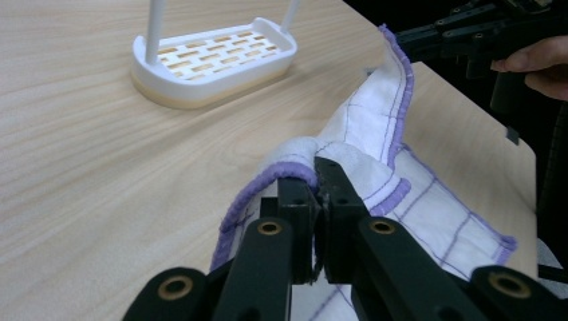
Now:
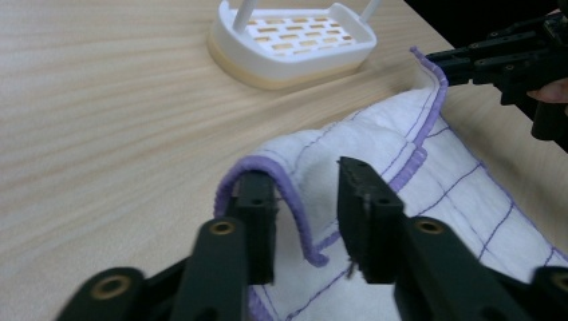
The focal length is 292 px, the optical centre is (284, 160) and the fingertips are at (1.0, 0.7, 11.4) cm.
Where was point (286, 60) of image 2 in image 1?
[202, 82]
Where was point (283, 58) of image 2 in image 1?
[201, 79]
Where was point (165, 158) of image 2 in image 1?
[90, 184]
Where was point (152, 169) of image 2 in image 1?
[77, 195]
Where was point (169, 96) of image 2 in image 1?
[93, 129]
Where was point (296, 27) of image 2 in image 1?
[218, 46]
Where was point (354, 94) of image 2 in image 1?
[278, 100]
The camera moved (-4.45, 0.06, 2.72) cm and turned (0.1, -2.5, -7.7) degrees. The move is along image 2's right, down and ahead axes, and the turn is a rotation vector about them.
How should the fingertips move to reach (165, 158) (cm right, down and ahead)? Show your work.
Match in image 1: (90, 184)
Lens distortion: small
Corrected for the turn = (90, 184) rotated by (-0.1, 2.5, 7.7) degrees = (106, 159)
Shift in x = 106 − 165 = -59 px
Pixels from centre = 106 − 284 = -178 px
Depth = (focal length × move right − pixels from centre × move ahead) ÷ shift = (292 × (-4.45) − (-178) × 2.72) ÷ (-59) = (-1299.4 − (-484.16)) ÷ (-59) = -815.24 ÷ (-59) = 13.8 cm
Right of the camera = (x − centre x) × depth ÷ focal length = (165 − 284) × 13.8 ÷ 292 = -5.6 cm
Down from the camera = (y − centre y) × depth ÷ focal length = (158 − 160) × 13.8 ÷ 292 = -0.1 cm
Offset = (right, down, depth) − fingertips = (-5.6, -0.1, 13.8) − (1.0, 0.7, 11.4) = (-6.6, -0.8, 2.4) cm
Between the fingers? no
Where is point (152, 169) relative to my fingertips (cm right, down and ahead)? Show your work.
Match in image 1: (77, 195)
Lens distortion: small
Corrected for the turn = (77, 195) rotated by (-0.1, 2.5, 7.7) degrees = (93, 168)
Shift in x = 93 − 152 = -59 px
Pixels from centre = 93 − 284 = -191 px
Depth = (focal length × move right − pixels from centre × move ahead) ÷ shift = (292 × (-4.45) − (-191) × 2.72) ÷ (-59) = (-1299.4 − (-519.52)) ÷ (-59) = -779.88 ÷ (-59) = 13.2 cm
Right of the camera = (x − centre x) × depth ÷ focal length = (152 − 284) × 13.2 ÷ 292 = -6.0 cm
Down from the camera = (y − centre y) × depth ÷ focal length = (169 − 160) × 13.2 ÷ 292 = 0.4 cm
Offset = (right, down, depth) − fingertips = (-6.0, 0.4, 13.2) − (1.0, 0.7, 11.4) = (-7.0, -0.3, 1.8) cm
Between the fingers? no
